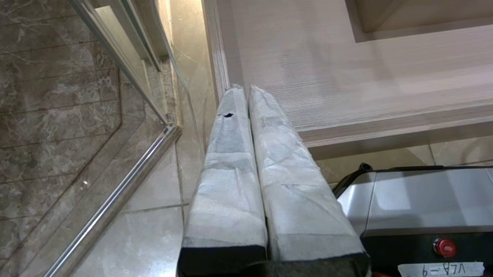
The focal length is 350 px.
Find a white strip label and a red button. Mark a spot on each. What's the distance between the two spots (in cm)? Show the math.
White strip label: pixel (441, 270), depth ~ 51.9 cm
Red button: pixel (444, 247), depth ~ 51.5 cm
Difference in the image plane ~ 3.6 cm
Depth difference = 51.9 - 51.5 = 0.4 cm
Straight-line distance = sqrt(difference in the image plane**2 + depth difference**2) = sqrt(3.6**2 + 0.4**2) = 3.6 cm
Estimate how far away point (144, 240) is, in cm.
75.6
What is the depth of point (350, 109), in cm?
55.6
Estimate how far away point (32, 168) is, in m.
0.773
